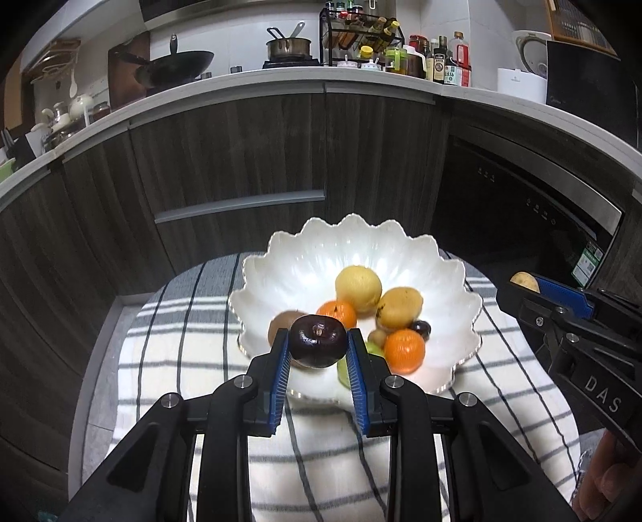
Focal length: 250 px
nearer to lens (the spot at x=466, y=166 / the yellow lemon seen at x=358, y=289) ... yellow lemon seen at x=358, y=289
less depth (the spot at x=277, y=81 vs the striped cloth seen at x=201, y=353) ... striped cloth seen at x=201, y=353
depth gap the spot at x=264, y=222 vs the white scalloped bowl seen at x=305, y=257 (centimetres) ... 43.6
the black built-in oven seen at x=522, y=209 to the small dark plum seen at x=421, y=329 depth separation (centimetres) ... 15.6
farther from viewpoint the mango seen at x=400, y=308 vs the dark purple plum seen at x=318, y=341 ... mango
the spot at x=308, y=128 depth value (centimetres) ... 61.4
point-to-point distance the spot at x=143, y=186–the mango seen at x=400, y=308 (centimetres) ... 80.8
